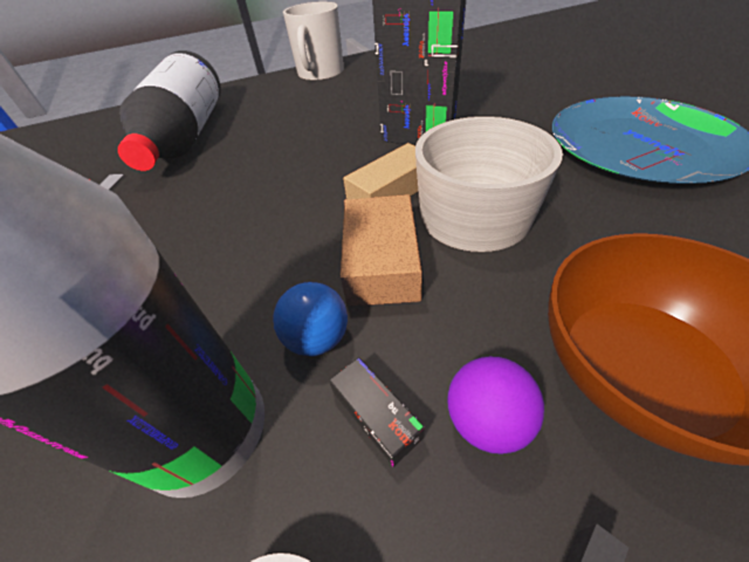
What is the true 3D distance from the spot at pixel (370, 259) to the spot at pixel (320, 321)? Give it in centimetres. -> 5.7
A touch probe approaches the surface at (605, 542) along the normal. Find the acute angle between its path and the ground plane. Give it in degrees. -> 90
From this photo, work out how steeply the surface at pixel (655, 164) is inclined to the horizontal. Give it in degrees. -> 0
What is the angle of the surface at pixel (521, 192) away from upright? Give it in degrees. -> 4
